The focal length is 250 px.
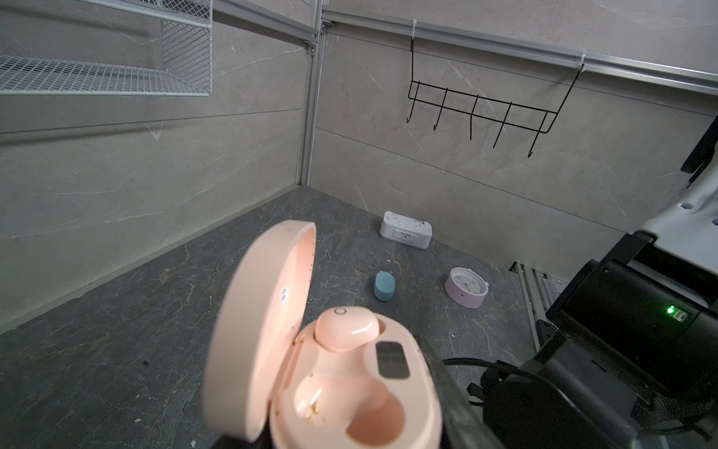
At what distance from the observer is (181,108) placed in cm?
46.7

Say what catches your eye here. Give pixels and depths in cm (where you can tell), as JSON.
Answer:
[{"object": "lid", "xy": [264, 323]}, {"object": "seated bud", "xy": [346, 329], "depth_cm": 7.8}, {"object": "socket", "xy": [350, 408]}]

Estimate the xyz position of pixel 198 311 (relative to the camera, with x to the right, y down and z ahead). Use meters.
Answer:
(-0.255, 0.145, 0.399)

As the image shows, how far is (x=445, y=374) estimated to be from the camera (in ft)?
0.23

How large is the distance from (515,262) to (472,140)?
36.2 cm

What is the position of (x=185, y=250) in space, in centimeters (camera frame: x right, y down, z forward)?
(-34.6, 6.8, 50.1)

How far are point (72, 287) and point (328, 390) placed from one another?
0.56 meters

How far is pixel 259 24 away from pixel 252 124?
0.667 ft

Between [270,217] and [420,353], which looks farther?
[270,217]

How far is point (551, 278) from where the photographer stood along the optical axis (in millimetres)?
705

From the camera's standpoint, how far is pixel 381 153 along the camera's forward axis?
2.607 feet

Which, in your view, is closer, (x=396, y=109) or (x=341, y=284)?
(x=341, y=284)

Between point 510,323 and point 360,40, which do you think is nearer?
point 510,323

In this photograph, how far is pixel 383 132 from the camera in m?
0.77

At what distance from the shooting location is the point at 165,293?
0.41 m

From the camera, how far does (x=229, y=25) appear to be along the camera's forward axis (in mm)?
498

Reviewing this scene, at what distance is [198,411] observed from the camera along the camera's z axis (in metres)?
0.30

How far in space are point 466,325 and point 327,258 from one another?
0.32 m
